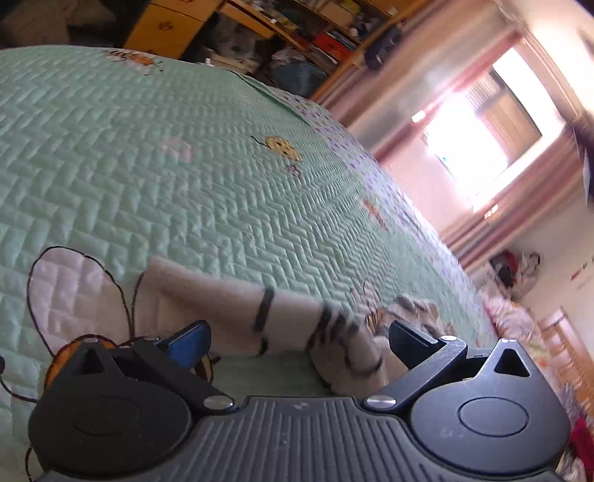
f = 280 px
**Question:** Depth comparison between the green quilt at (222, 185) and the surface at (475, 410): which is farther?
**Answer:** The green quilt at (222, 185)

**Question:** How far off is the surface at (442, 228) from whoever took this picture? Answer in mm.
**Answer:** 2363 mm

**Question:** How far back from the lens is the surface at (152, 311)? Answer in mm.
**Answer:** 153 mm

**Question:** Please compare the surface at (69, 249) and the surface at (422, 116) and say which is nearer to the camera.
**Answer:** The surface at (69, 249)

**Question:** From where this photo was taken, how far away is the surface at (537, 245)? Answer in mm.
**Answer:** 1989 mm

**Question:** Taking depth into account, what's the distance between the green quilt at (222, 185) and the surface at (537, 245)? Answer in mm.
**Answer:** 2958 mm

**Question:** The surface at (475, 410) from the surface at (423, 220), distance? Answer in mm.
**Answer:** 1531 mm

